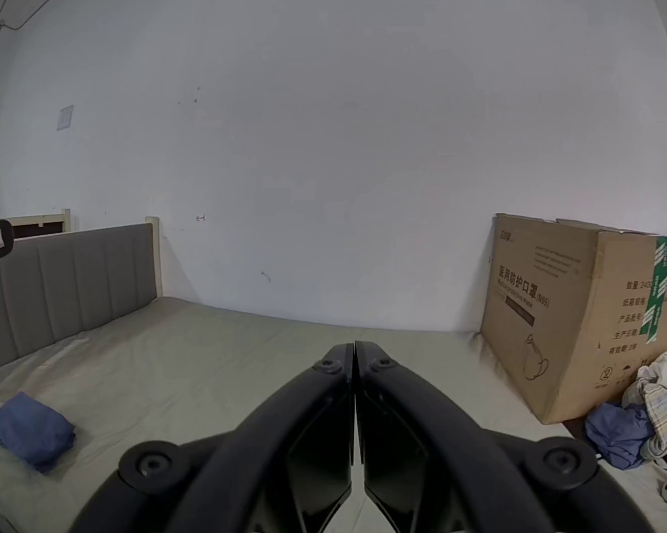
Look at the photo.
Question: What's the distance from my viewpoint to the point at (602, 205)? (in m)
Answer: 0.90 meters.

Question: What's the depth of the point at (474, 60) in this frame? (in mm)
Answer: 870 millimeters.

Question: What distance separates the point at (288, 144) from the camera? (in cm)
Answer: 108 centimeters.

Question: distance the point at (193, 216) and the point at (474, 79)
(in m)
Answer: 1.37 meters.

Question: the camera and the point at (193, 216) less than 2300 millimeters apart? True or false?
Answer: True.

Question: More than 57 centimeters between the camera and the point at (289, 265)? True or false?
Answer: True.

